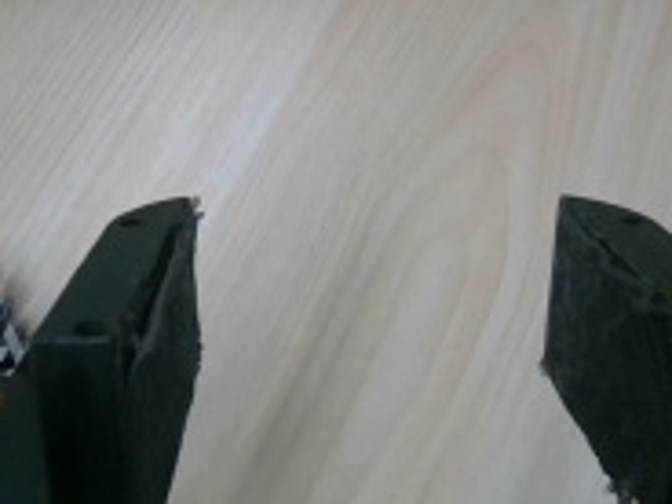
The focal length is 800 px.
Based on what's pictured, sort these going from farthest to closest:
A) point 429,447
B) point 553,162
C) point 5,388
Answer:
point 553,162, point 429,447, point 5,388

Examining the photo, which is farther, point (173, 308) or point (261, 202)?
point (261, 202)

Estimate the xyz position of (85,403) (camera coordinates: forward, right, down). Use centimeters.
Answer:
(7.1, -2.2, 1.3)

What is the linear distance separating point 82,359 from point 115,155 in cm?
11.3

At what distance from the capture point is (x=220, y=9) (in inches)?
7.45

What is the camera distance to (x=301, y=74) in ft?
0.610

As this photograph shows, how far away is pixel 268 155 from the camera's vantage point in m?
0.179

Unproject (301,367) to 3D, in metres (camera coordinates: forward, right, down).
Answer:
(0.165, -0.007, 0.023)

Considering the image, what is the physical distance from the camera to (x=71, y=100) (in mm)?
178

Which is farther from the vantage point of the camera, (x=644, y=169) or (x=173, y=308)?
(x=644, y=169)

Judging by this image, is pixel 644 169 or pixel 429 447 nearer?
pixel 429 447

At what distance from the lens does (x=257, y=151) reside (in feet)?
0.587

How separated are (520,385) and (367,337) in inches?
1.32

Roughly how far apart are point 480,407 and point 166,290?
0.320 ft

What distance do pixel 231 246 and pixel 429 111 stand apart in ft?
0.186

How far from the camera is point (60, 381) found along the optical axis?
70 millimetres

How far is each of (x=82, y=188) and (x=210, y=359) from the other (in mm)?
47

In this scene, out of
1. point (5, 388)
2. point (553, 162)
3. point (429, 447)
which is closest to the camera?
point (5, 388)

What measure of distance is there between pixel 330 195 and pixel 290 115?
0.072ft

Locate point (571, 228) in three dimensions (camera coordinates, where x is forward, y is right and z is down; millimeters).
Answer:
(97, 29, -3)

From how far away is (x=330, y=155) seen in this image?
18.0cm

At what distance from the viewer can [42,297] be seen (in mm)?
164

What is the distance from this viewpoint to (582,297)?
0.095 metres
